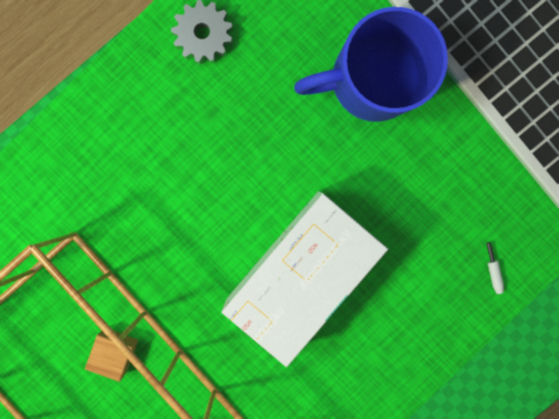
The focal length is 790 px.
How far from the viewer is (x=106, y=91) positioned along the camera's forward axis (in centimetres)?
69.8

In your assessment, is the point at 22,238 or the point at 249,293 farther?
the point at 22,238

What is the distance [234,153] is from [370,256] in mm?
159

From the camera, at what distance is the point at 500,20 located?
2.228ft

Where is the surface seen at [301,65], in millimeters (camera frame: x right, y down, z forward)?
(20, -128, 697)

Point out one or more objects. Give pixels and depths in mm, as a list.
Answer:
- mug [384, 65]: 694 mm
- gear [197, 22]: 675 mm

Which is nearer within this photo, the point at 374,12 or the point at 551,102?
the point at 374,12

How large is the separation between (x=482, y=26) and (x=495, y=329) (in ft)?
0.88

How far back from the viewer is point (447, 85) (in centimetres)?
69.9

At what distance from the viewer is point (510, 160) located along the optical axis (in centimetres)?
70.2

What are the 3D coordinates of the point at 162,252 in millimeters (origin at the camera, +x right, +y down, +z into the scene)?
(-105, 39, 705)

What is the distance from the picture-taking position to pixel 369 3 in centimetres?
69.5

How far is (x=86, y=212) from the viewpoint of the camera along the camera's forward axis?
0.70 metres

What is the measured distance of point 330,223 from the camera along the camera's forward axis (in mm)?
631

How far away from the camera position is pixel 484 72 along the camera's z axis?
0.68m

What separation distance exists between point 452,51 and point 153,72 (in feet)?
0.86

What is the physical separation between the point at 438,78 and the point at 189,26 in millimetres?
222

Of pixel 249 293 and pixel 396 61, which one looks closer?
pixel 249 293
